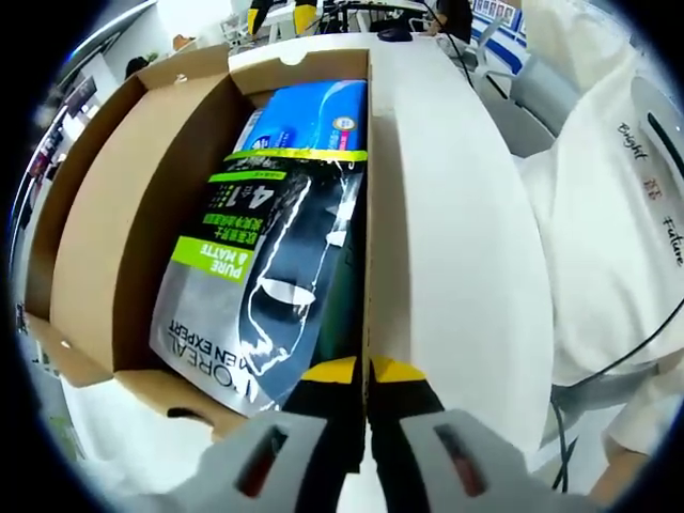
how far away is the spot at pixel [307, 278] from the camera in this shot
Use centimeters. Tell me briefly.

From the lens, the spot at pixel [307, 278] is about 10 centimeters away.

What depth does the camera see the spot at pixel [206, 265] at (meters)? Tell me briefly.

Looking through the camera, the spot at pixel [206, 265] is about 0.11 meters away.

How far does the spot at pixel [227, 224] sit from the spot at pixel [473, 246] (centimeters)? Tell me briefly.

From the spot at pixel [473, 246] to the spot at pixel [227, 224] it is 19 centimeters.

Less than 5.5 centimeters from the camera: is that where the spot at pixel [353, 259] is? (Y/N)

N

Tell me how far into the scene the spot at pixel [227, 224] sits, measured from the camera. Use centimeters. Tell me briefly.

From the lens, the spot at pixel [227, 224] is about 11 centimeters away.

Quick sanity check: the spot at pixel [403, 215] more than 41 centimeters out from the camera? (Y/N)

N

